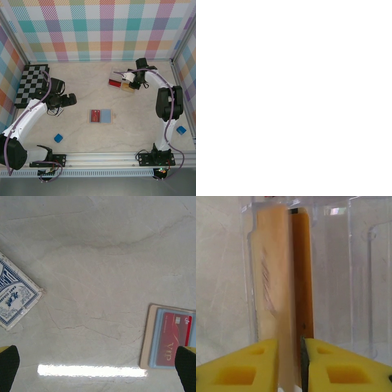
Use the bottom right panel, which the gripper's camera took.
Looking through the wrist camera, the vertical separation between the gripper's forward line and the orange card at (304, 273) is 2.5 cm up.
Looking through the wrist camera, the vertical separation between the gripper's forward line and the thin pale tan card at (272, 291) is 1.3 cm up.
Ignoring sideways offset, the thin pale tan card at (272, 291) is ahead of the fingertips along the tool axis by 2.3 cm.
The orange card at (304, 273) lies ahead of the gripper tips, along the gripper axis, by 1.9 cm.
